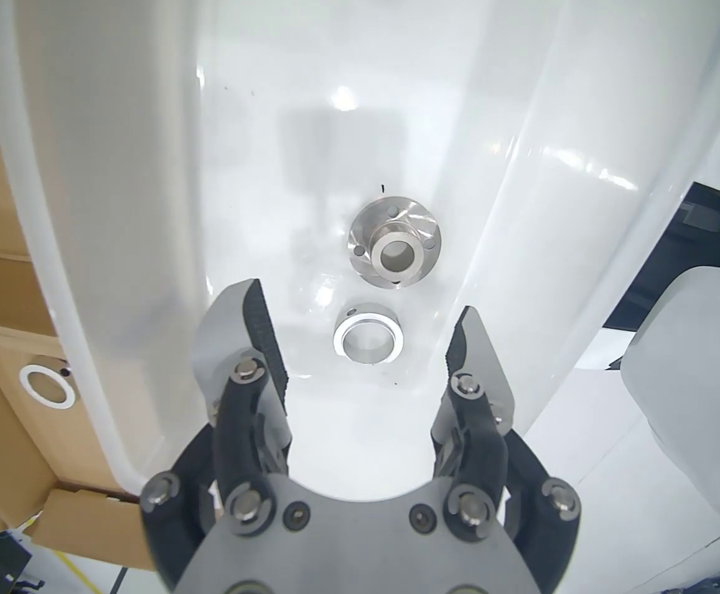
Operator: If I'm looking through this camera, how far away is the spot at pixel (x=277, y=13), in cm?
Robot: Approx. 13.8 centimeters.
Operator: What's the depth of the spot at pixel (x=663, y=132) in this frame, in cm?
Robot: Approx. 10.0 centimeters.
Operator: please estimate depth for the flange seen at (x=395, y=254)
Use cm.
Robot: Approx. 17.1 centimeters.
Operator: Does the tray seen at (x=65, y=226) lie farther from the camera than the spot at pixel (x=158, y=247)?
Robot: No.
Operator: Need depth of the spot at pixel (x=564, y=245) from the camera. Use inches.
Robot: Approx. 5.3 inches.
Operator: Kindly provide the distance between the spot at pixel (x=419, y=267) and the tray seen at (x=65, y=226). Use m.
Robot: Approx. 0.153 meters.
